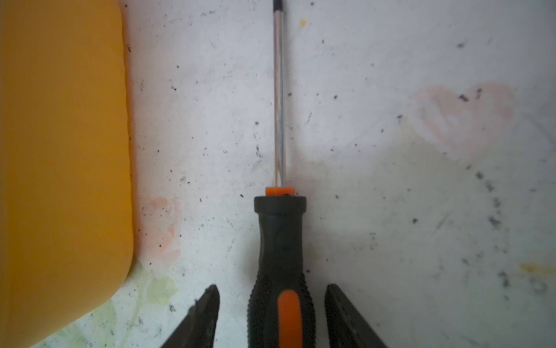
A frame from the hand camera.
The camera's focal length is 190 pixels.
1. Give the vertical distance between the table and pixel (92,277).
1.1 inches
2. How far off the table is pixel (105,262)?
0.9 inches
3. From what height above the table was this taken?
4.0 inches
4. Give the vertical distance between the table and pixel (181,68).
0.0 inches
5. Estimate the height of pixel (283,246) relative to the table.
0.8 inches
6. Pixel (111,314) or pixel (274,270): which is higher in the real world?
Pixel (274,270)
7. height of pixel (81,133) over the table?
1.3 inches
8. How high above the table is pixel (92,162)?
1.1 inches
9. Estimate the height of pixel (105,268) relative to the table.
0.9 inches
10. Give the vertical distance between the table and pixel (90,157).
1.2 inches
